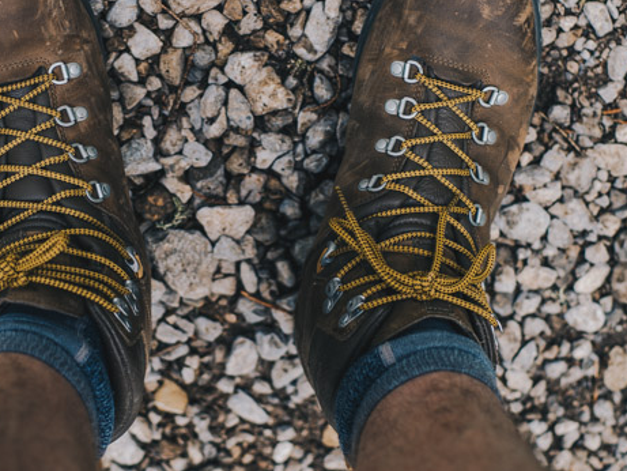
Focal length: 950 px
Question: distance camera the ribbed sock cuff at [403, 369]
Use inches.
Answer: 18.2 in.

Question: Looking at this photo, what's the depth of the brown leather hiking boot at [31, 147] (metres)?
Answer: 0.552 m.

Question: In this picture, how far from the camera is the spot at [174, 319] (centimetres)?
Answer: 58.5 cm.

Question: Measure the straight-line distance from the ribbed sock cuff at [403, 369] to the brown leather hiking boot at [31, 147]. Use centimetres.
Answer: 24.9 cm.

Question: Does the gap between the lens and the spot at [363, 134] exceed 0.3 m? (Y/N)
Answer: Y.

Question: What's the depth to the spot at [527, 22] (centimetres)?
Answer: 56.3 cm.

